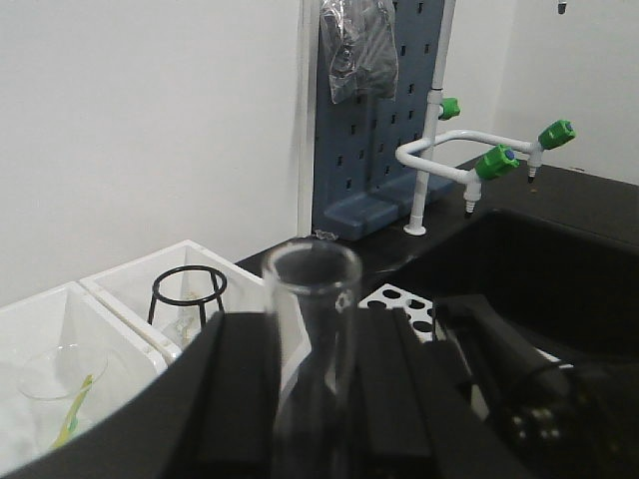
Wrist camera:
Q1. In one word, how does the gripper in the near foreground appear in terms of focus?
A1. Blurry

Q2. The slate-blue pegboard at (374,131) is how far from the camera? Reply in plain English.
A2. The slate-blue pegboard at (374,131) lies at roughly 99.1 cm from the camera.

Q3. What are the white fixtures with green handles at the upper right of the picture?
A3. Laboratory taps

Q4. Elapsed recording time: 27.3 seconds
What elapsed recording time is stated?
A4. 27.3 seconds

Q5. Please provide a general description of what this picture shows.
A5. The picture shows a laboratory-style work area with white trays, a blue pegboard and white taps with green handles, seen past a blurred gripper in the foreground.

